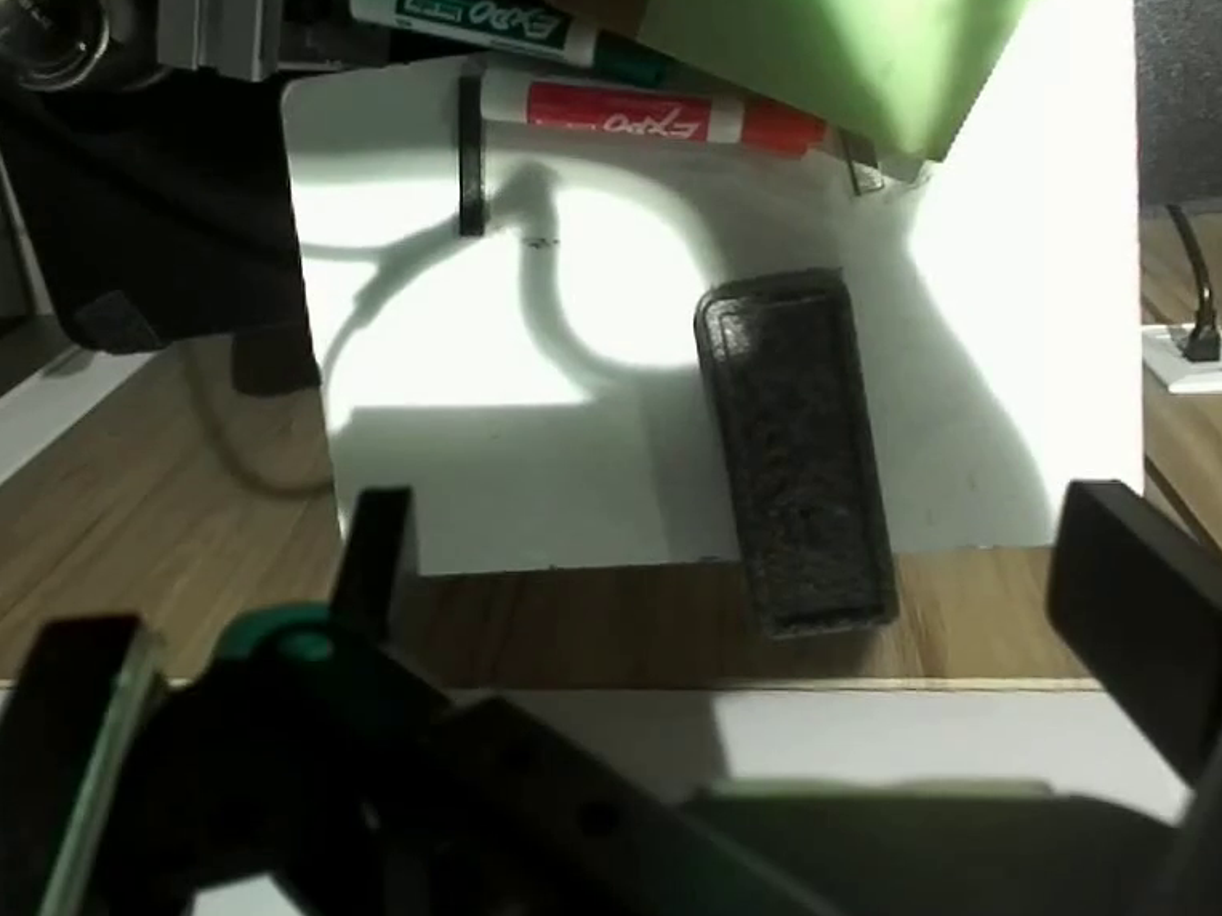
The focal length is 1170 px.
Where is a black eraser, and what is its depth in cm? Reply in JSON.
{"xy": [796, 453], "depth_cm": 42.6}
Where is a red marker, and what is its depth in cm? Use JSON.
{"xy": [628, 112], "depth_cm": 42.1}
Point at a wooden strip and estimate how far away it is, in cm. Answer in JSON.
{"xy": [548, 628], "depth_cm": 73.5}
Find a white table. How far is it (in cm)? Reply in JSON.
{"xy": [532, 486], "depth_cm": 46.5}
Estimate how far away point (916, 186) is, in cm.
40.9
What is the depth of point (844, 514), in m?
0.427
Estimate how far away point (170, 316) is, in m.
0.535
